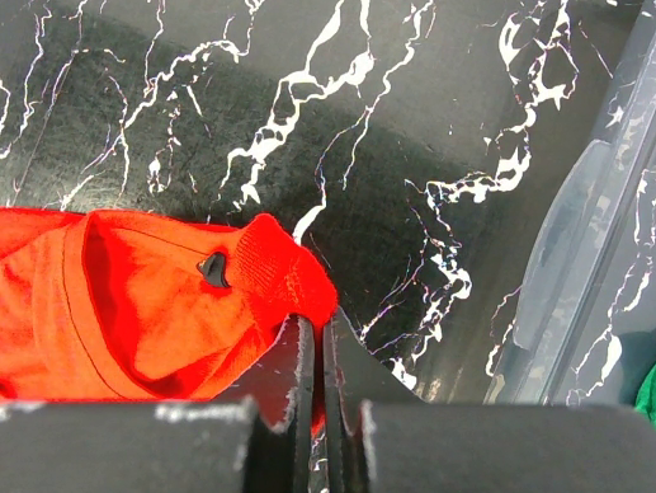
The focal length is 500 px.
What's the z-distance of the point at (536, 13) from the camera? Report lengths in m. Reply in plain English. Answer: In camera coordinates, the point at (536, 13) has a depth of 0.290 m.
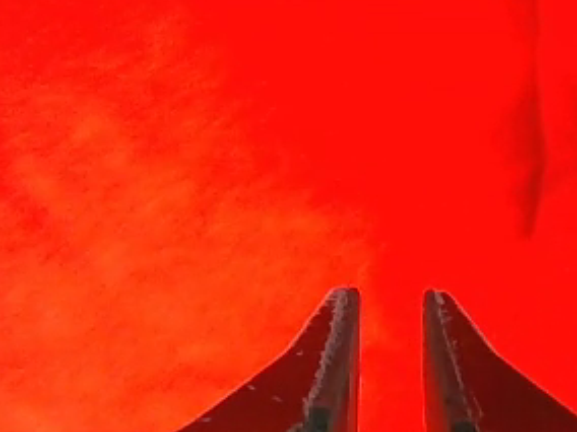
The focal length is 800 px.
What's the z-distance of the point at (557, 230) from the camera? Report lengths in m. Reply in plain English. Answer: In camera coordinates, the point at (557, 230) has a depth of 0.166 m.
